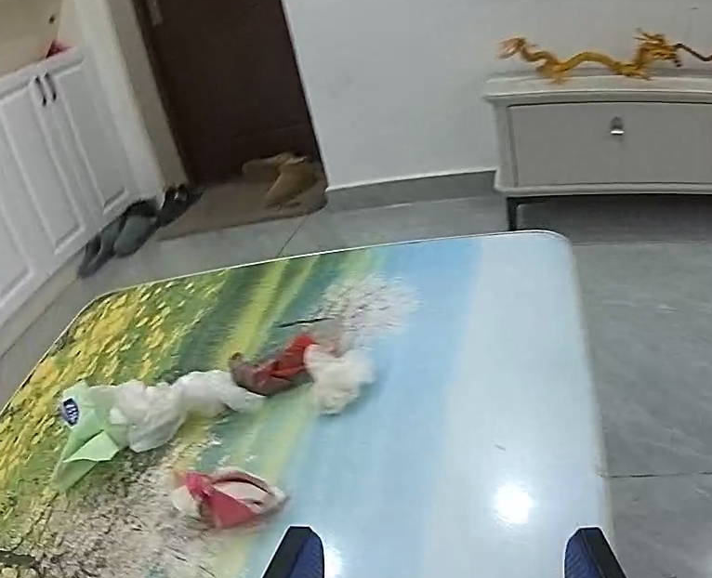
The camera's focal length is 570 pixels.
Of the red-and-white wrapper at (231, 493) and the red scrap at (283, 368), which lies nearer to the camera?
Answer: The red-and-white wrapper, I think.
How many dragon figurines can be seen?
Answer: One dragon figurine
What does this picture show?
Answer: A robot gripper is over a glossy table with a colorful nature print, where crumpled wrappers and tissues lie, in a room with cabinets, a dark door and shoes on the floor.
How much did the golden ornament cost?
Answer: I can't tell its price from the photo.
